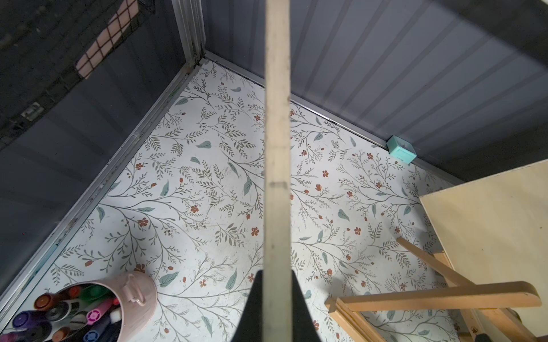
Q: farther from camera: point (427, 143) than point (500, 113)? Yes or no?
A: Yes
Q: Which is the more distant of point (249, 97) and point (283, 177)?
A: point (249, 97)
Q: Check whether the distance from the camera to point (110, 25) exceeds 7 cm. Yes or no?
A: Yes
